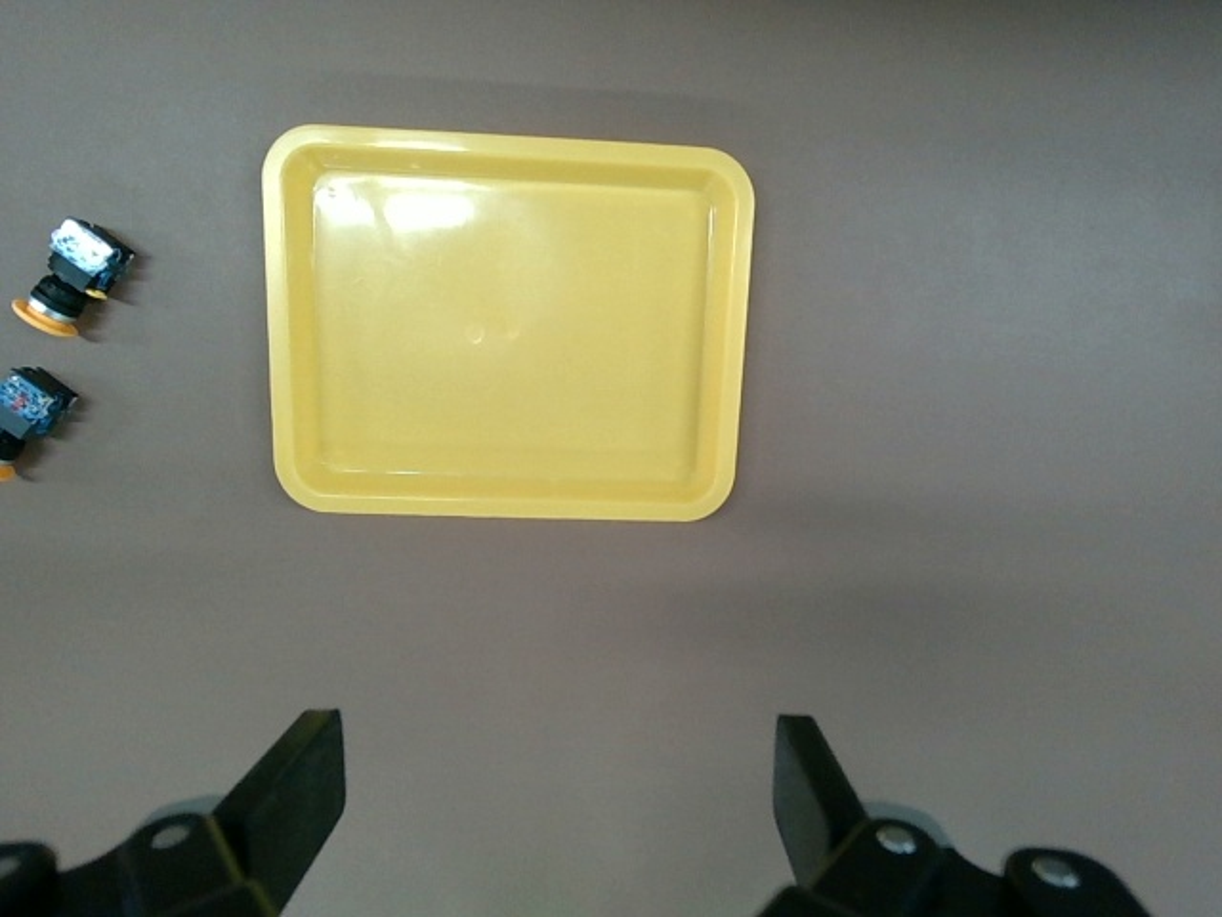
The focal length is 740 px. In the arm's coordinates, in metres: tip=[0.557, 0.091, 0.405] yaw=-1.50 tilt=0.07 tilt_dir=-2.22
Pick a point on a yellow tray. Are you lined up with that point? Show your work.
Yellow tray: at (506, 316)
Spot straight below the gripper: (570, 455)
Offset right in the picture ≈ -0.044 m
Offset up in the picture ≈ 0.105 m
Picture right, in the arm's axes = (cos(yaw), sin(yaw)) = (cos(-1.50), sin(-1.50)) = (0.071, -0.997)
Picture up, in the arm's axes = (-sin(yaw), cos(yaw)) = (0.997, 0.071)
Move = offset right × picture right + offset up × picture up = -0.044 × (0.071, -0.997) + 0.105 × (0.997, 0.071) = (0.102, 0.051) m
Goal = tip + move = (0.557, 0.091) + (0.102, 0.051) = (0.659, 0.142) m
Length of the move = √(0.102² + 0.051²) = 0.114 m
Lined up (within 0.02 m)? 0.114 ≥ 0.02, so no
